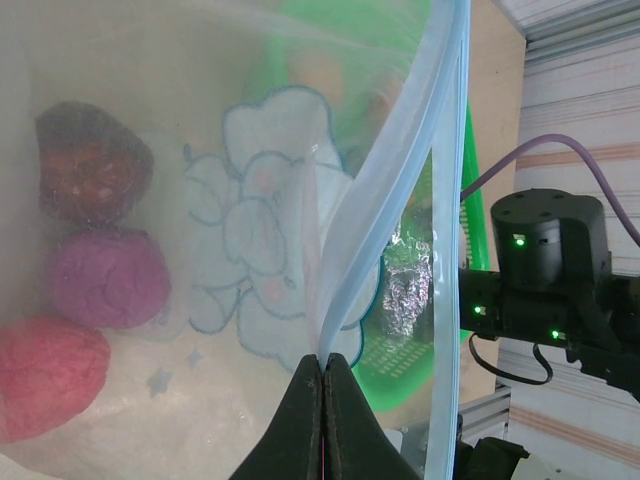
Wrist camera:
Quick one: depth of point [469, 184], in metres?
Maybe 0.463 m.
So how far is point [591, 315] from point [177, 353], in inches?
I get 11.8 in.
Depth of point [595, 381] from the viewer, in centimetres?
Its depth is about 69.3 cm.
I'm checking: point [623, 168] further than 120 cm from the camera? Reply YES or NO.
NO
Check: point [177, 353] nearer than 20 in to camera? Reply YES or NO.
YES
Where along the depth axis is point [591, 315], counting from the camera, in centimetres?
27.0 cm or so.
